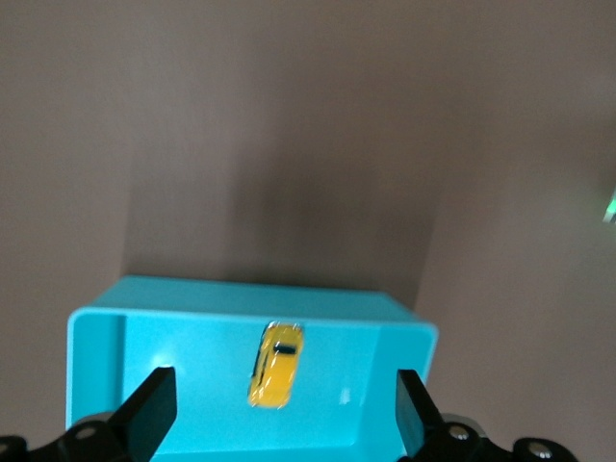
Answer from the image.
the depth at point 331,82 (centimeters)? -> approximately 38 centimeters
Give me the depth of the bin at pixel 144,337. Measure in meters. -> approximately 0.40 meters
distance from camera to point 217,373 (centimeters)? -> approximately 42 centimeters
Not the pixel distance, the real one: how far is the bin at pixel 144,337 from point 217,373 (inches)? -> approximately 4 inches
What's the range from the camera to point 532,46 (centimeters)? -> approximately 42 centimeters
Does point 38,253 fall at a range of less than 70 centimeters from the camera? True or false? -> true
